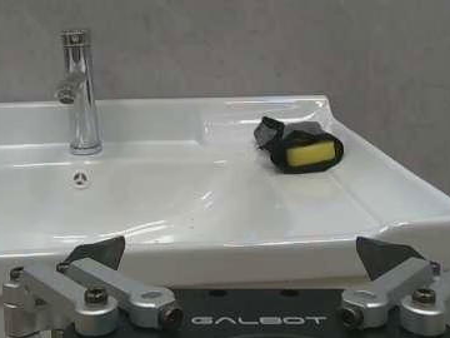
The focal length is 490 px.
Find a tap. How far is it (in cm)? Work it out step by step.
Position in the image: (75, 54)
Endpoints: (68, 31), (82, 154)
Apparent span = √((82 − 68)² + (154 − 31)²) = 124 px
True span ≈ 18.9 cm
Depth = focal length × true span ÷ apparent span = 490 × 18.9 ÷ 124 = 74.7 cm
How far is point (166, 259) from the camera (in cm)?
39.5
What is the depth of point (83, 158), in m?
0.746
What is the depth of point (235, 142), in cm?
78.7
